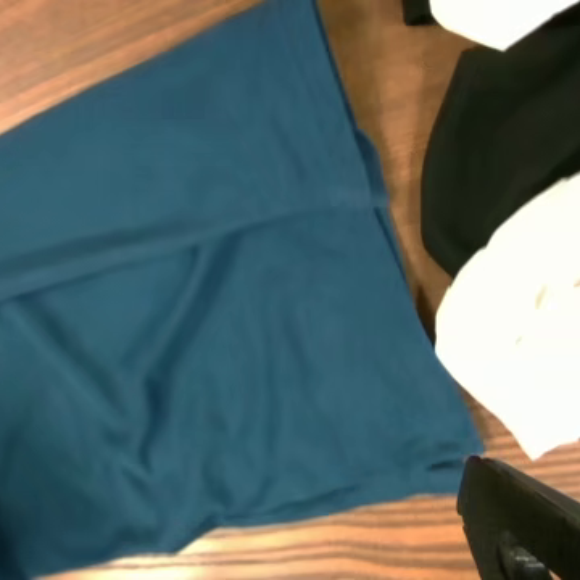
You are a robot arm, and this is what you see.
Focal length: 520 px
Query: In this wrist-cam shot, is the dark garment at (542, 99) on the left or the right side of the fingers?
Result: I'd say right.
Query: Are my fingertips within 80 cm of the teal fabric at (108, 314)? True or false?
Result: true
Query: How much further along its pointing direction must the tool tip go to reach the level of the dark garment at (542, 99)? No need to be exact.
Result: About 21 cm along the axis.
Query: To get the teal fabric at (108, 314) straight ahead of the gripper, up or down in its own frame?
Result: It's down.
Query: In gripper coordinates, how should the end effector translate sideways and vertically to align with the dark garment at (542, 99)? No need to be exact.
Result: Shift 16 cm right and 5 cm up.
